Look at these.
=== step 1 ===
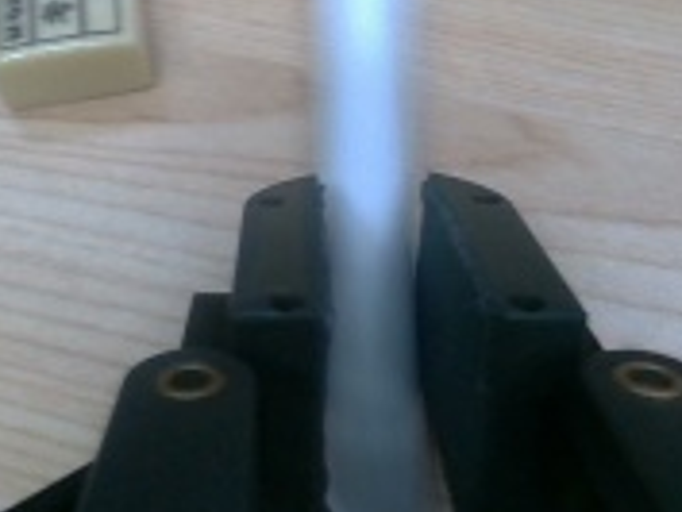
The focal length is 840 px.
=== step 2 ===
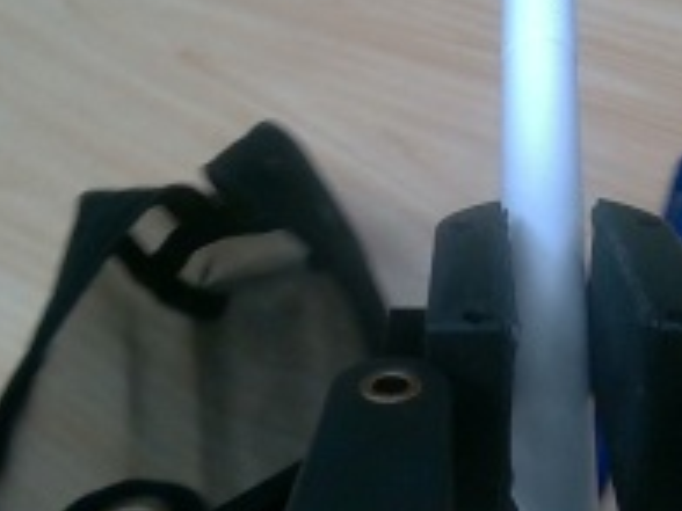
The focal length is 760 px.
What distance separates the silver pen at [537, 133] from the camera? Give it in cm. 10.7 cm
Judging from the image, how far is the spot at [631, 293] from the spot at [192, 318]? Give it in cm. 20.4 cm
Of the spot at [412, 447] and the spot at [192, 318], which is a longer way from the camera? the spot at [192, 318]
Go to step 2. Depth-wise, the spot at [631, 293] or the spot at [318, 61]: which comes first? the spot at [631, 293]
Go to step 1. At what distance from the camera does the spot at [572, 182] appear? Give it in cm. 12.3 cm
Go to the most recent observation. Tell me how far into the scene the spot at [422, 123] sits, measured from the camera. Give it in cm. 28.8 cm
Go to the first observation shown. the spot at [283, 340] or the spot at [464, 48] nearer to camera the spot at [283, 340]
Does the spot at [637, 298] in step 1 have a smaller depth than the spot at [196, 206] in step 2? yes
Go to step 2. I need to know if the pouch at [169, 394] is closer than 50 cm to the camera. yes
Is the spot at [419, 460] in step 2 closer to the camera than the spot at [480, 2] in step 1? yes
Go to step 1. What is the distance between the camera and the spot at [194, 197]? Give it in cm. 11.9 cm
